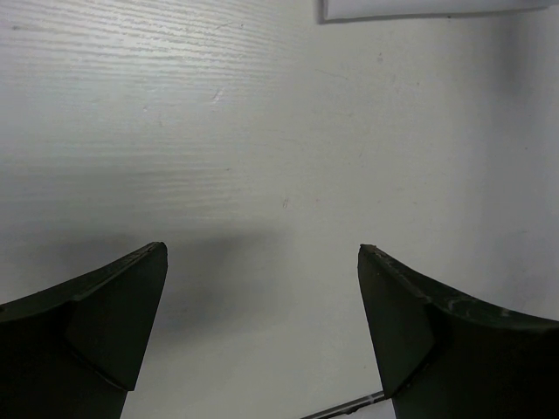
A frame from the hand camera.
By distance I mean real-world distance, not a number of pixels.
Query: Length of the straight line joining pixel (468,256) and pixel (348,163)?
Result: 0.19 m
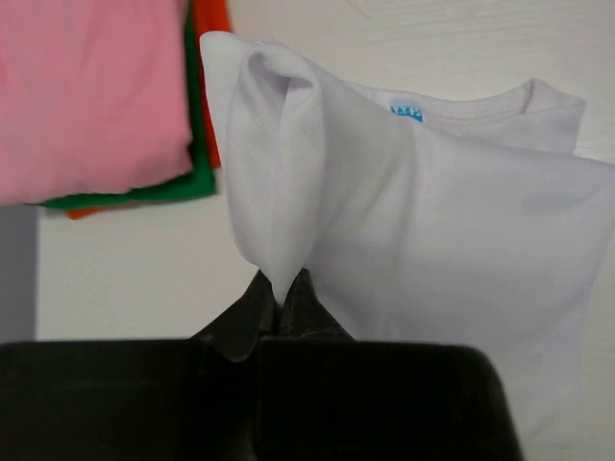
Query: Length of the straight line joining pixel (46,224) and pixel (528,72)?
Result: 0.44 m
